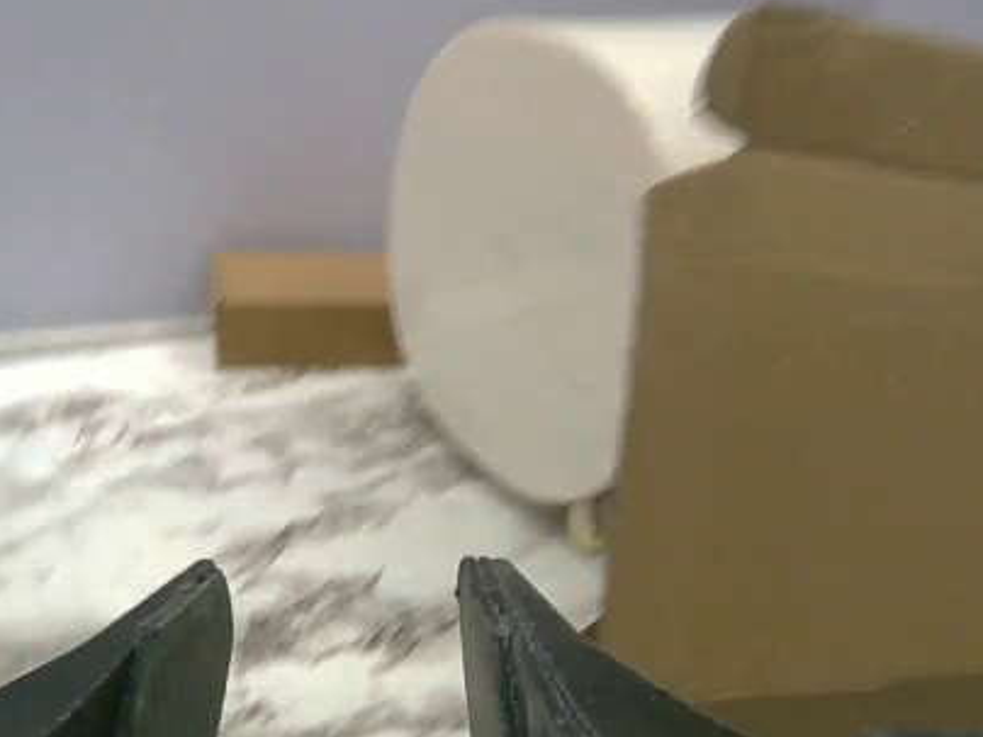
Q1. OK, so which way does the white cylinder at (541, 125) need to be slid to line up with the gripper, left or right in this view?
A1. Left

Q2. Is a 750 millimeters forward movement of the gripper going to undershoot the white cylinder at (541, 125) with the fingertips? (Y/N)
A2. N

